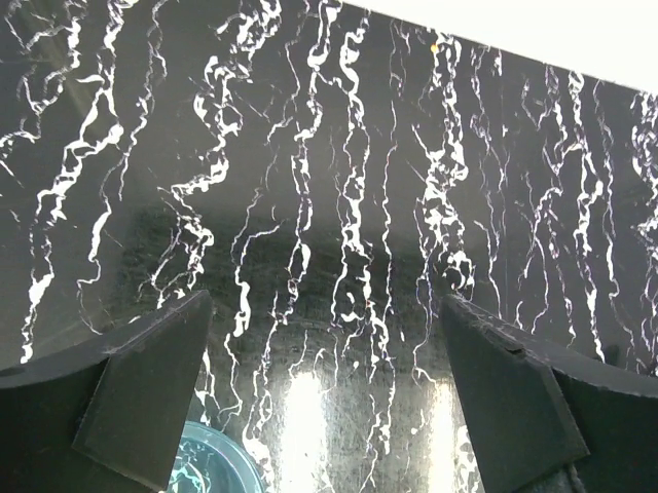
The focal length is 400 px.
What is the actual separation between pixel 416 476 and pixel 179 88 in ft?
1.539

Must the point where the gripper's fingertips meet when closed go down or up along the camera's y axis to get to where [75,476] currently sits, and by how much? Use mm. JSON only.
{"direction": "down", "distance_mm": 23}

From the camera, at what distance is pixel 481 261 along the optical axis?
472mm

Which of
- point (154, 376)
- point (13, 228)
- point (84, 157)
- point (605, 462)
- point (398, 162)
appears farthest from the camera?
point (398, 162)

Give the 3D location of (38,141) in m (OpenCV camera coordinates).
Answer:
(-0.277, -0.104, 0.376)

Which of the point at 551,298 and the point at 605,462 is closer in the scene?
the point at 605,462

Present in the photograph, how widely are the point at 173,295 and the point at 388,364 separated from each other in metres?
0.224

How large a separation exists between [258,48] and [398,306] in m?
0.334

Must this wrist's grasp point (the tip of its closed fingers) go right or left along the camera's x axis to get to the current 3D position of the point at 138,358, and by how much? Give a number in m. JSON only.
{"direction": "left", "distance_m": 0.043}

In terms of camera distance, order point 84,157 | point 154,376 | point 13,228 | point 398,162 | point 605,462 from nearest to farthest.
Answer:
point 605,462
point 154,376
point 13,228
point 84,157
point 398,162

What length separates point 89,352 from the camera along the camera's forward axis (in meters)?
0.086

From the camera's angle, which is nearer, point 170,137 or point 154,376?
point 154,376

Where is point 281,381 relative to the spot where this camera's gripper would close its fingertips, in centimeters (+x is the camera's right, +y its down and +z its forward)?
(-4.5, 10.7, 23.4)

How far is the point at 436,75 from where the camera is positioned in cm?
51.9

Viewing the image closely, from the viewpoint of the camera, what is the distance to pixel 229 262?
1.300ft

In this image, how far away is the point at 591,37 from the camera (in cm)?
53.0

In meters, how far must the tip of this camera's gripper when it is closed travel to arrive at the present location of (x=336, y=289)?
0.270

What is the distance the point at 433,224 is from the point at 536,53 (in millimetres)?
323

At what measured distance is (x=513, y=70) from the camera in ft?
1.828

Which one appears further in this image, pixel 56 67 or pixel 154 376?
pixel 56 67

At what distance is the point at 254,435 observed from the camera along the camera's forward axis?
36.6 cm

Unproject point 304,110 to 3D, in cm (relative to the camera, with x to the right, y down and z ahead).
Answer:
(-2.9, -16.0, 45.7)

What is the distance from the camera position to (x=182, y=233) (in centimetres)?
39.1

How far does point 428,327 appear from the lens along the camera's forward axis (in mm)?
435

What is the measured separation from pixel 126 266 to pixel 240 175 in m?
0.142

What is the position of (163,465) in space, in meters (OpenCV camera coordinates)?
(-0.046, 0.059, 0.109)

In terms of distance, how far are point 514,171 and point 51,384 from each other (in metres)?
0.547
